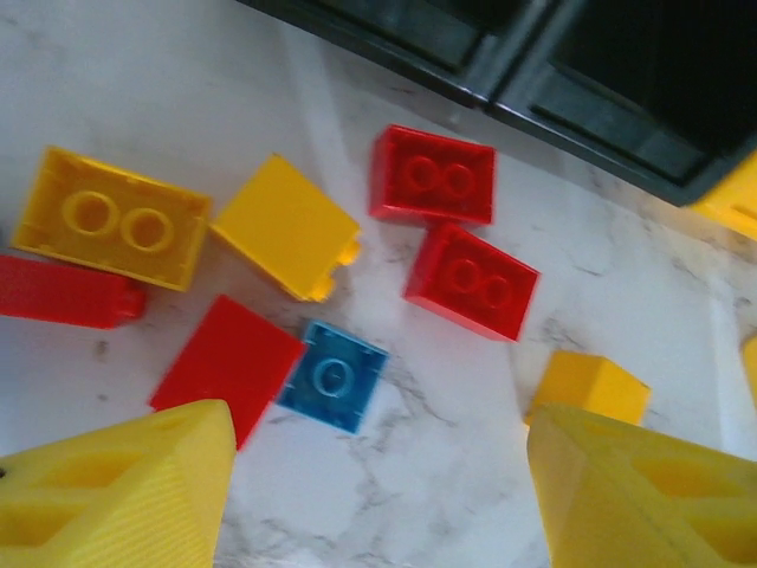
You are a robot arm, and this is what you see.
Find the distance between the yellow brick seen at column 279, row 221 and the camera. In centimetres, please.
Maybe 14.8cm.

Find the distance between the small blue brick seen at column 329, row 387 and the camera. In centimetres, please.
Maybe 16.4cm.

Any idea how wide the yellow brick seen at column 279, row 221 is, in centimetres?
3.8cm, roughly.

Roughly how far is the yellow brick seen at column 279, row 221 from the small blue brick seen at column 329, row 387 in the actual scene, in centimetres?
It's about 6.0cm.

